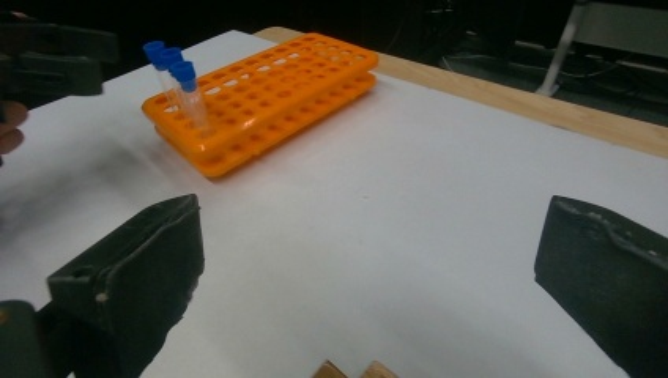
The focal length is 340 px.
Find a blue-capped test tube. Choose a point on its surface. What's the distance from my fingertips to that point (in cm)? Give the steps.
Where the fingertips would meet: pixel (360, 208), depth: about 11.2 cm
Blue-capped test tube: pixel (181, 70), depth: about 25.3 cm
Forward = object depth - fingertip depth = 25.3 - 11.2 = 14.1 cm
Right of the fingertips: about -12.1 cm
Down from the fingertips: about -9.4 cm
Distance = sqrt(forward^2 + right^2 + down^2) = sqrt(14.1^2 + (-12.1)^2 + (-9.4)^2) = 20.8 cm
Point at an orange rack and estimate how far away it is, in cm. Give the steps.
Position in the image: (274, 92)
Opposite edges: (170, 143), (375, 57)
Size in pixels = sqrt((375 - 170)^2 + (143 - 57)^2) = 222 px
Actual size: about 23.9 cm
Depth = focal length * actual size / size in pixels = 340 * 23.9 / 222 = 36.6 cm
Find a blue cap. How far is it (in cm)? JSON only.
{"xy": [153, 48], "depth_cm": 27.9}
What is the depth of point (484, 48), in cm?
187.6
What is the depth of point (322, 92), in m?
0.356
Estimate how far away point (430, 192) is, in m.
0.300
